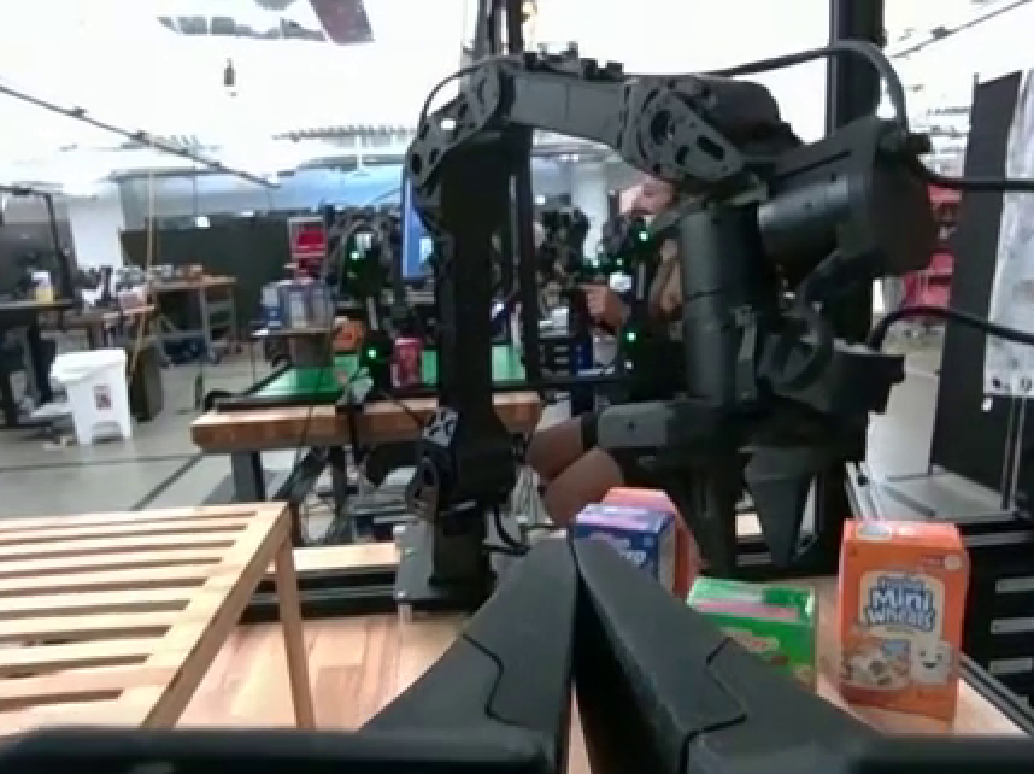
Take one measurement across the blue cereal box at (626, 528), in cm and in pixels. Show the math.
Actual span ≈ 7.5 cm
Edges: (587, 508), (677, 555)
Span in pixels = √((677 - 587)² + (555 - 508)²) = 102 px
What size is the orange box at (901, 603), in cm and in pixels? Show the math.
Actual span ≈ 13.5 cm
Edges: (893, 711), (908, 521)
Span in pixels = √((908 - 893)² + (711 - 521)²) = 191 px
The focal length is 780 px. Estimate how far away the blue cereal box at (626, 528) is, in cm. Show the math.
Distance = focal length · actual span / span in pixels = 780 · 7.5 / 102 = 57.4 cm
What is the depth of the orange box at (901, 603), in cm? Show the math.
Distance = focal length · actual span / span in pixels = 780 · 13.5 / 191 = 55.1 cm
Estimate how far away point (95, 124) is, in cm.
478.8
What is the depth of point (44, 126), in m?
4.810
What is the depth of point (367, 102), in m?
5.019
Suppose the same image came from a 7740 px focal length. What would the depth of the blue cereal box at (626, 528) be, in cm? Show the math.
Distance = focal length · actual span / span in pixels = 7740 · 7.5 / 102 = 569.1 cm
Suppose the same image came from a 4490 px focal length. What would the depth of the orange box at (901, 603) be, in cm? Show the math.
Distance = focal length · actual span / span in pixels = 4490 · 13.5 / 191 = 317.4 cm
